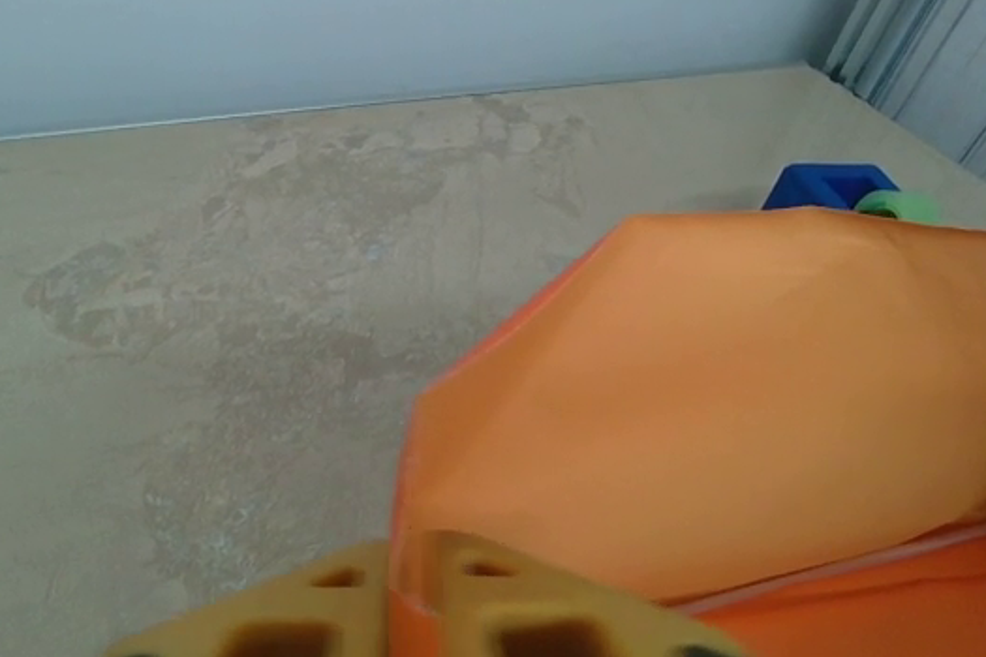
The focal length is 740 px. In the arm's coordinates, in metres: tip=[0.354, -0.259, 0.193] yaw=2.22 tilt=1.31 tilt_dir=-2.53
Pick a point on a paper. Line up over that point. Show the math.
Paper: pixel (712, 398)
Spot straight below the gripper: below the picture
Offset right in the picture ≈ 0.048 m
Offset up in the picture ≈ 0.029 m
Picture right, in the arm's axes = (cos(yaw), sin(yaw)) = (cos(2.22), sin(2.22)) = (-0.605, 0.797)
Picture up, in the arm's axes = (-sin(yaw), cos(yaw)) = (-0.797, -0.605)
Move = offset right * picture right + offset up * picture up = 0.048 * (-0.605, 0.797) + 0.029 * (-0.797, -0.605) = (-0.052, 0.021) m
Target = tip + move = (0.354, -0.259) + (-0.052, 0.021) = (0.302, -0.238) m
Length of the move = sqrt((-0.052)^2 + 0.021^2) = 0.056 m
Lined up before the move (within 0.02 m)? 0.056 >= 0.02, so no
